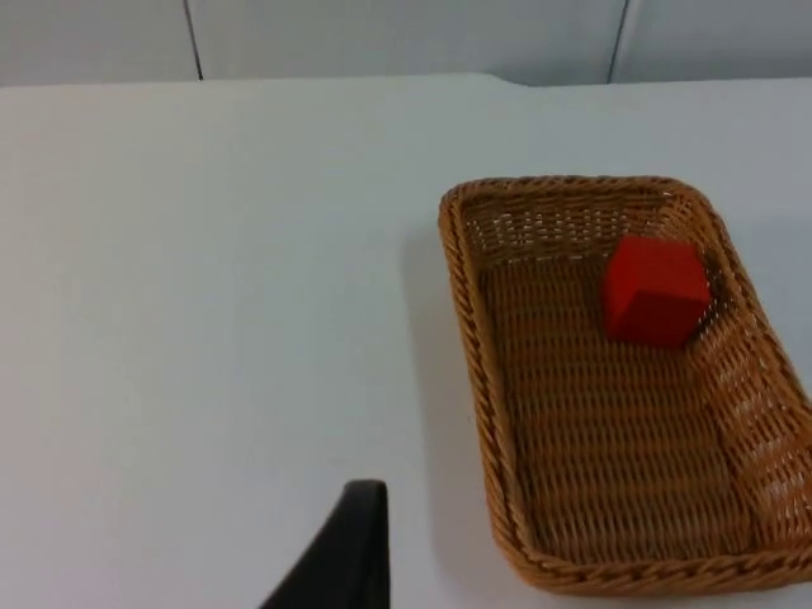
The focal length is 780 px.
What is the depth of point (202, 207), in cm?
60.4
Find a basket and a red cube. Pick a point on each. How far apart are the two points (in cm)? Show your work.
Basket: at (647, 470), depth ≈ 44.8 cm
Red cube: at (655, 284), depth ≈ 47.3 cm
Offset across the image ≈ 10.8 cm
Depth offset = 47.3 − 44.8 = 2.5 cm
Straight-line distance = √(offset across the image² + depth offset²) = √(10.8² + 2.5²) = 11.1 cm
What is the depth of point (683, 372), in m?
0.498
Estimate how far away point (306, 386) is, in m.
0.494
